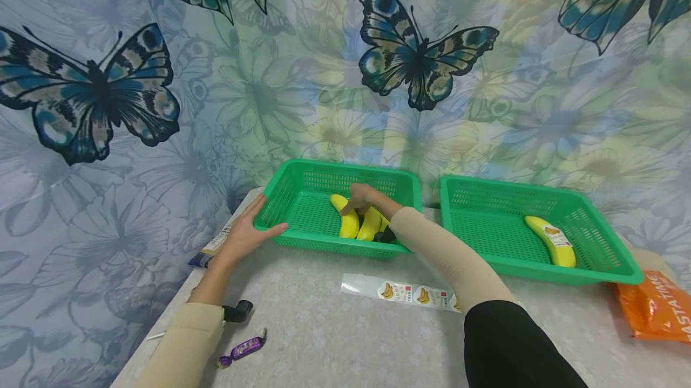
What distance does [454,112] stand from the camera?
0.526 metres

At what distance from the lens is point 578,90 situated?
1.493ft

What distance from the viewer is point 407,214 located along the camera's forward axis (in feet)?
1.497

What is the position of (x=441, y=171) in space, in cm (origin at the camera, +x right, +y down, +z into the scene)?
(21.7, -5.9, 63.8)

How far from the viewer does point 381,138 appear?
60.3 centimetres

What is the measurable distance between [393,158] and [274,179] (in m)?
0.291

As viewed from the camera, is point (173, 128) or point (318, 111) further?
point (318, 111)

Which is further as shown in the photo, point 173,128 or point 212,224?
point 212,224

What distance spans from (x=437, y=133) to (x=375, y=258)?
1.085 feet

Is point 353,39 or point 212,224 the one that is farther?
point 212,224

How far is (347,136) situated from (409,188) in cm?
20.3

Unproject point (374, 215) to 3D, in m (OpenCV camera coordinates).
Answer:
(0.051, 0.062, 0.627)

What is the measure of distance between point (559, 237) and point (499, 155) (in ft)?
0.811

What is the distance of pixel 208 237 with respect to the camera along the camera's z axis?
572mm

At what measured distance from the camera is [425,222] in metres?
0.432

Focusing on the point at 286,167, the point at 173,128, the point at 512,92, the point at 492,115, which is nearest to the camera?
the point at 173,128

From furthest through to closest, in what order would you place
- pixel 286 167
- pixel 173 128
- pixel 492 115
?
pixel 286 167 → pixel 492 115 → pixel 173 128

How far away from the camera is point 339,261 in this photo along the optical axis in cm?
56.5

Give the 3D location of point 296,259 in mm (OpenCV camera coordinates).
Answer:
(-124, 163, 565)

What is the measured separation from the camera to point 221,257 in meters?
0.431

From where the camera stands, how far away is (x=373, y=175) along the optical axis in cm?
66.9

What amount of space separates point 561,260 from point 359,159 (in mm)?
508

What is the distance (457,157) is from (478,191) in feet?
0.432
